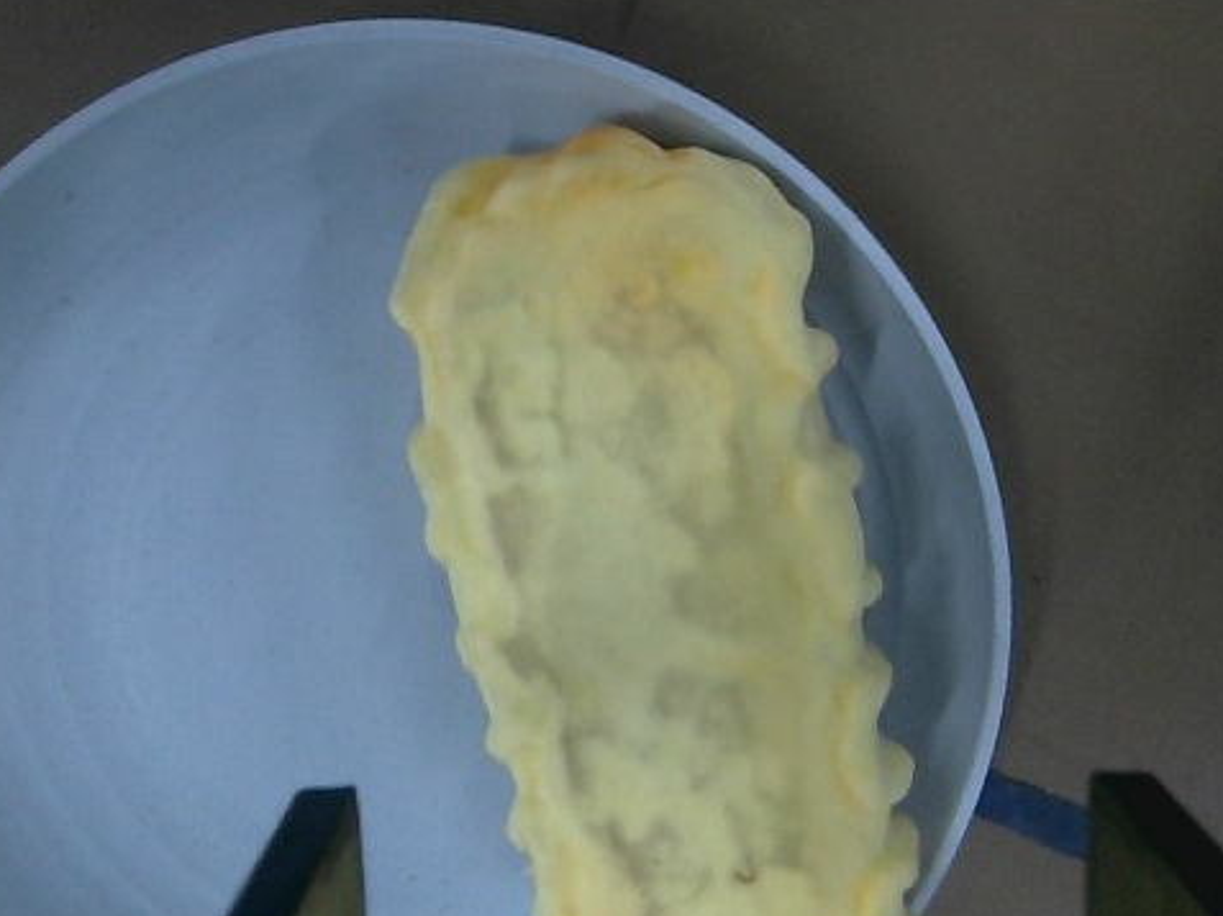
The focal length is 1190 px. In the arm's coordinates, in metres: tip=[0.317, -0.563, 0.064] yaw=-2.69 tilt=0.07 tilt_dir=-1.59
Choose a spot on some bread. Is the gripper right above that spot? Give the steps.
Bread: at (649, 581)
Going straight down, the gripper lands at: (704, 757)
Error right in the image ~ -0.008 m
Error up in the image ~ 0.027 m
Image right, in the arm's axes = (cos(yaw), sin(yaw)) = (cos(-2.69), sin(-2.69)) = (-0.900, -0.436)
Image up, in the arm's axes = (-sin(yaw), cos(yaw)) = (0.436, -0.900)
Move = error right * image right + error up * image up = -0.008 * (-0.900, -0.436) + 0.027 * (0.436, -0.900) = (0.019, -0.021) m
Target = tip + move = (0.317, -0.563) + (0.019, -0.021) = (0.336, -0.584) m
Length of the move = sqrt(0.019**2 + (-0.021)**2) = 0.028 m
Lined up (within 0.02 m)? 0.028 >= 0.02, so no
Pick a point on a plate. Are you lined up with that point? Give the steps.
Plate: at (85, 606)
Going straight down, the gripper lands at: (704, 757)
Error right in the image ~ -0.109 m
Error up in the image ~ 0.015 m
Image right, in the arm's axes = (cos(yaw), sin(yaw)) = (cos(-2.69), sin(-2.69)) = (-0.900, -0.436)
Image up, in the arm's axes = (-sin(yaw), cos(yaw)) = (0.436, -0.900)
Move = error right * image right + error up * image up = -0.109 * (-0.900, -0.436) + 0.015 * (0.436, -0.900) = (0.105, 0.034) m
Target = tip + move = (0.317, -0.563) + (0.105, 0.034) = (0.422, -0.529) m
Length of the move = sqrt(0.105**2 + 0.034**2) = 0.110 m
Lined up (within 0.02 m)? 0.110 >= 0.02, so no
